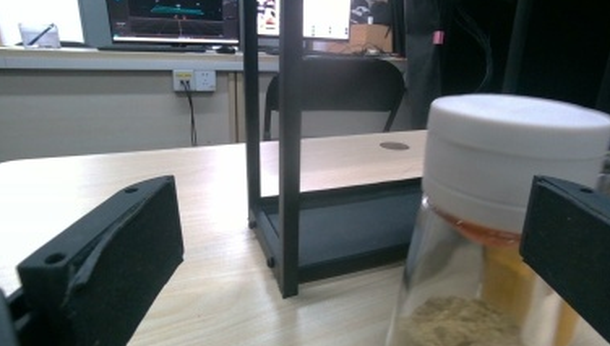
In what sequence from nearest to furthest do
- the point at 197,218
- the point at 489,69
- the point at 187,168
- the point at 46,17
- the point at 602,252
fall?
1. the point at 602,252
2. the point at 197,218
3. the point at 187,168
4. the point at 489,69
5. the point at 46,17

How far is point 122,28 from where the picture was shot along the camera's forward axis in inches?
66.93

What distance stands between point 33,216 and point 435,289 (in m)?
0.36

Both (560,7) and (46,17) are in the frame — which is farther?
(46,17)

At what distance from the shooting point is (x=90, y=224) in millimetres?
67

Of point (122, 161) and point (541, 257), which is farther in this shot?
point (122, 161)

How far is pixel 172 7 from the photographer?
1.75 meters

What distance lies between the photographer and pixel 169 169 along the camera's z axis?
0.48 metres

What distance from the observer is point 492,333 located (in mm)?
121

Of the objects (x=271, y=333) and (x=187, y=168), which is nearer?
(x=271, y=333)

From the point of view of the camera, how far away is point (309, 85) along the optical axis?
1.14m

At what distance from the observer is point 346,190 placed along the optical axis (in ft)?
1.23

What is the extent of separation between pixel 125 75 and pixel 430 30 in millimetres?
1348

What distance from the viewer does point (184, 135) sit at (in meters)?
1.63

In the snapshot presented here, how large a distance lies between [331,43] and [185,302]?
2.06m

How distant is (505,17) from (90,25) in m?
3.00

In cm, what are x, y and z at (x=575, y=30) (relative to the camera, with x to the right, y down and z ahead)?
(98.5, -52.0, 123.7)

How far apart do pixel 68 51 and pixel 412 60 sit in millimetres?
1465

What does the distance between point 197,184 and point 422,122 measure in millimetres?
1502

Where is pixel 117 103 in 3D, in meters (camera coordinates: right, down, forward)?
(-0.776, -0.289, 1.470)

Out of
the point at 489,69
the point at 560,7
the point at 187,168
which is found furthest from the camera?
the point at 489,69

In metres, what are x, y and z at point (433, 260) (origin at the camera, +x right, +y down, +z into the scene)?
(0.048, 0.033, 0.131)

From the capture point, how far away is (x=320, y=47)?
2.10 meters
